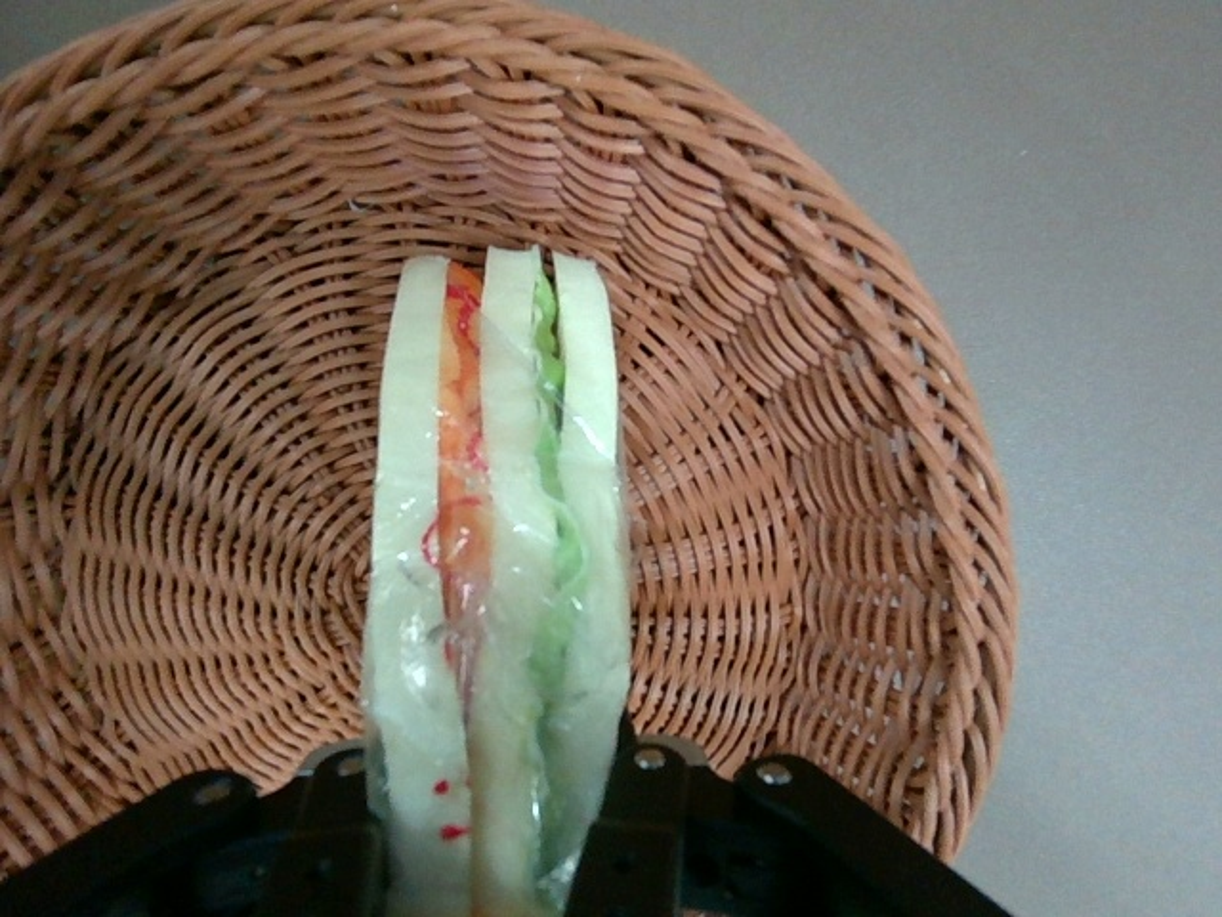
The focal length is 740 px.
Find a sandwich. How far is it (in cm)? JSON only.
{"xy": [501, 574], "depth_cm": 12.6}
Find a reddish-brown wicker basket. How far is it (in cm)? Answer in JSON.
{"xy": [174, 478], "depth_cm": 20.7}
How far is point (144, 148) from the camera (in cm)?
16.5
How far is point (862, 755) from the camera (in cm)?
19.6
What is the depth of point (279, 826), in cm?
10.4
